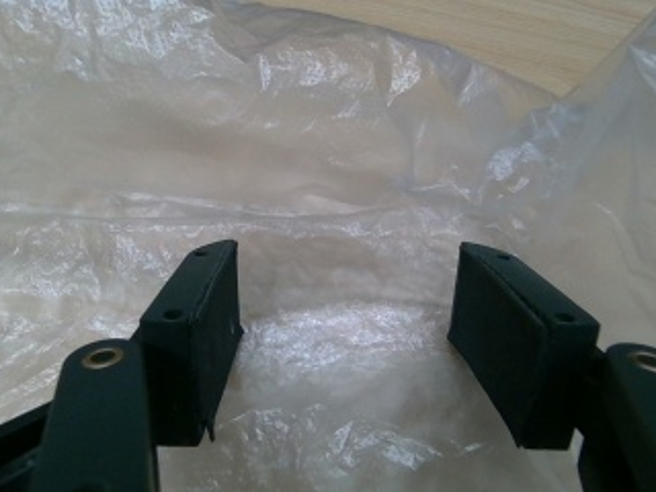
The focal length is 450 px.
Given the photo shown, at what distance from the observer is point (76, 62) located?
153 millimetres

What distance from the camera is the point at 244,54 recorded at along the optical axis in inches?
6.24

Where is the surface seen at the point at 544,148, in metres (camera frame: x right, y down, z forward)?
(0.063, -0.028, 0.132)

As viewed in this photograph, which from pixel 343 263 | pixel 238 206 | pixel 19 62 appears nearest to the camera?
pixel 343 263

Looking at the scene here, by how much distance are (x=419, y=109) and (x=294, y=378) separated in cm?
9.8

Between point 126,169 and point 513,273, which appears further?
point 126,169

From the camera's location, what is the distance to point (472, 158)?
5.09 inches

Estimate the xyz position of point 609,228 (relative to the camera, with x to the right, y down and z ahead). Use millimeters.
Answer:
(80, -5, 129)

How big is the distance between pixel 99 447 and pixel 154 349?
2.0cm

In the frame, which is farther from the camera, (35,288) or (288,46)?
(288,46)

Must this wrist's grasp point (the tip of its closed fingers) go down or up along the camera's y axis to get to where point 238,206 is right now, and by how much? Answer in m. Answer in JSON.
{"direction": "up", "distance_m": 0.018}

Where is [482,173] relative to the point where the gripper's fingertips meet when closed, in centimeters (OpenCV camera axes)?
(3.9, -2.7, 1.4)

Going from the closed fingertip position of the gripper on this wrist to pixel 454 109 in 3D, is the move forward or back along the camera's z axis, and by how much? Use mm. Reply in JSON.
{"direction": "forward", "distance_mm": 37}

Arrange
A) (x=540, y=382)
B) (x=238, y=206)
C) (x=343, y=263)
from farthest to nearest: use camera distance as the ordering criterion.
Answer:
(x=238, y=206)
(x=343, y=263)
(x=540, y=382)

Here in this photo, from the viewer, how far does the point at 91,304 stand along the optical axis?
10.5 cm

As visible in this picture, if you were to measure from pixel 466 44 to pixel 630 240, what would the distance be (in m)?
0.092

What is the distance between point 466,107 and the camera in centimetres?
15.0

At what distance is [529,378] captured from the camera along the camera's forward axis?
73 millimetres

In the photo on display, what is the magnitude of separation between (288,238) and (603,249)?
0.288 feet

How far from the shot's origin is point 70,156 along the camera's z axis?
0.134 m

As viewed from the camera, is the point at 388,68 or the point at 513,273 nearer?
the point at 513,273

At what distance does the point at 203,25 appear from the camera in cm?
16.5

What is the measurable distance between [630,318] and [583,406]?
1.58 inches

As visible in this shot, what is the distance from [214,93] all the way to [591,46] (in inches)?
5.62

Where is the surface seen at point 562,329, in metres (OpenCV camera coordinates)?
(0.036, 0.013, 0.069)

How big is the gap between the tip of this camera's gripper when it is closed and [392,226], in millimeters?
17

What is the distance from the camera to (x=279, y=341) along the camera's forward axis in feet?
0.303
